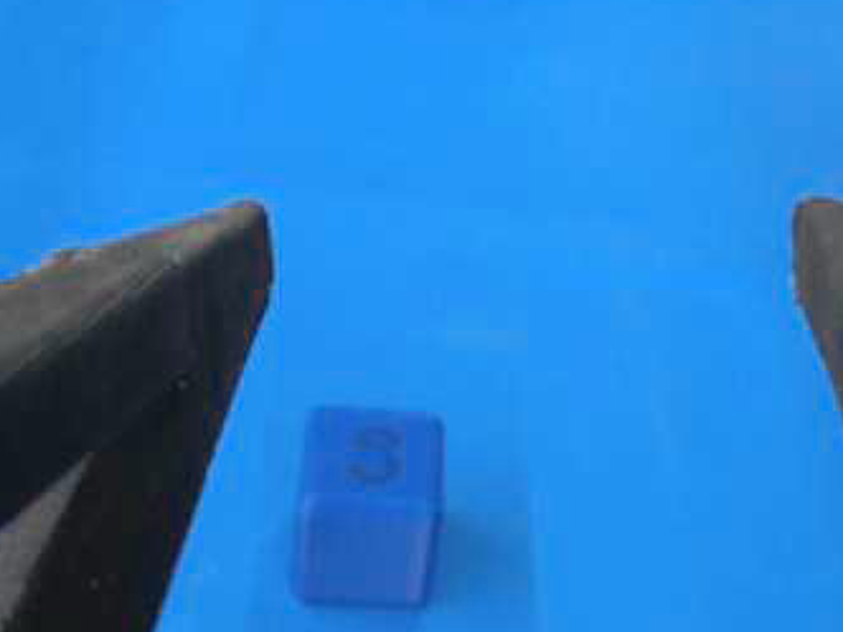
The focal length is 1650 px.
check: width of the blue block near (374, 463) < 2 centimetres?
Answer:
no
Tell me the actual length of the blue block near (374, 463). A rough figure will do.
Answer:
5 centimetres
